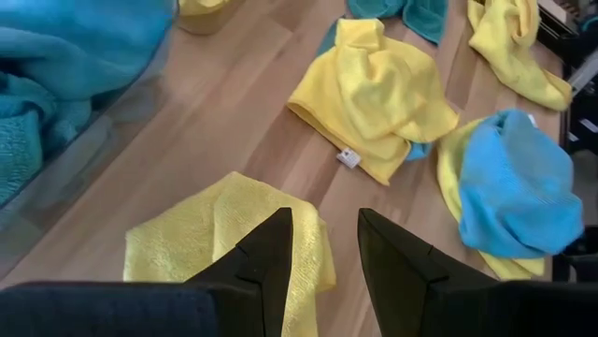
Question: Which one is deeper in the image, the surface at (93,82) or the yellow towel at (220,235)? Answer in a sentence.
Answer: The yellow towel at (220,235) is the farther one.

